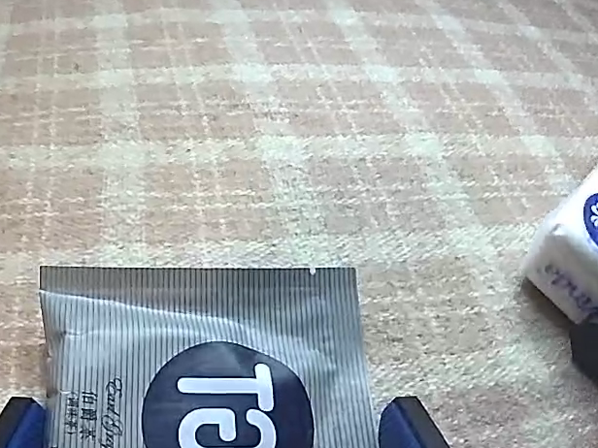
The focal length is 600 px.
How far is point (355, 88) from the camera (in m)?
0.202
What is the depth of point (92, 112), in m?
0.187
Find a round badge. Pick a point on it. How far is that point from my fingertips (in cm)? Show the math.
Where the fingertips would meet: pixel (216, 404), depth ≈ 13.1 cm
Round badge: pixel (223, 417), depth ≈ 11.7 cm
Forward = object depth - fingertip depth = 11.7 - 13.1 = -1.4 cm
Right of the fingertips ≈ 0.2 cm
Down from the fingertips ≈ -0.1 cm
Total distance = √(forward² + right² + down²) = √((-1.4)² + 0.2² + (-0.1)²) = 1.4 cm
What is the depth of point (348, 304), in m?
0.135
